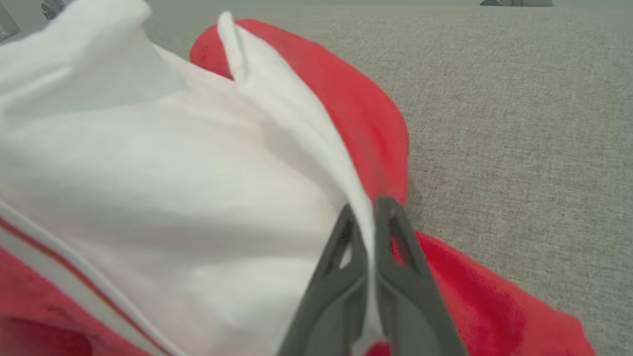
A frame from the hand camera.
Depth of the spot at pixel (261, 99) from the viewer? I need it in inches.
4.9 in
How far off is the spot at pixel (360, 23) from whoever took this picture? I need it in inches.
13.3 in
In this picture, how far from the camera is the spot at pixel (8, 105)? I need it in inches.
4.5 in
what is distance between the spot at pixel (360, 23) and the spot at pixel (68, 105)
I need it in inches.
10.2 in
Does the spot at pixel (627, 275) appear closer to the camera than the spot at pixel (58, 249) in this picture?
no
